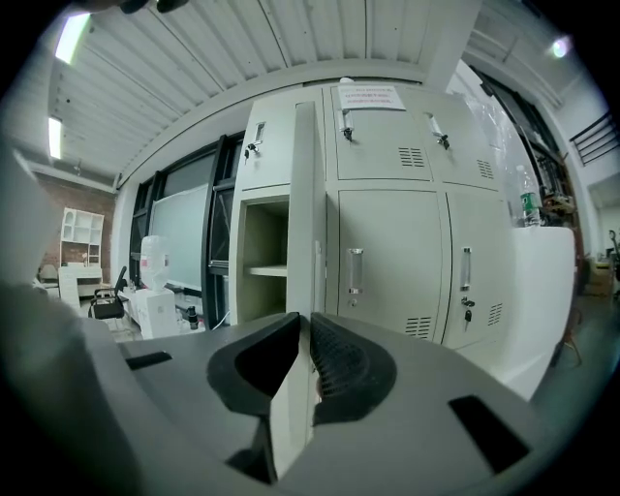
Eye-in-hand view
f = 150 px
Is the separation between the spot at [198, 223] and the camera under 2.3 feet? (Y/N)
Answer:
N
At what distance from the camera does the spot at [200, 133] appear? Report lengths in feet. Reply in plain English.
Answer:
Measured from the camera, the spot at [200, 133] is 4.4 feet away.
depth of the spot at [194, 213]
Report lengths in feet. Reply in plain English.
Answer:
Looking through the camera, the spot at [194, 213] is about 5.0 feet away.
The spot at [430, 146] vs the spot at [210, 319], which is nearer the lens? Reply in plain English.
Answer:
Of the spot at [430, 146] and the spot at [210, 319], the one in front from the camera's view is the spot at [430, 146].
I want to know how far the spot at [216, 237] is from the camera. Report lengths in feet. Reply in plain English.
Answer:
The estimated depth of the spot at [216, 237] from the camera is 4.5 feet.
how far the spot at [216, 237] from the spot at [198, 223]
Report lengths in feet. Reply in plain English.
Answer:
The estimated distance from the spot at [198, 223] to the spot at [216, 237] is 1.3 feet.
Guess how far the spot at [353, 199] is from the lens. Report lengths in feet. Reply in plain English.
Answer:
From where the picture was taken, the spot at [353, 199] is about 1.1 feet away.
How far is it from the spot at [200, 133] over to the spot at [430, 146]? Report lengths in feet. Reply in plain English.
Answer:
The distance from the spot at [200, 133] to the spot at [430, 146] is 7.4 feet.
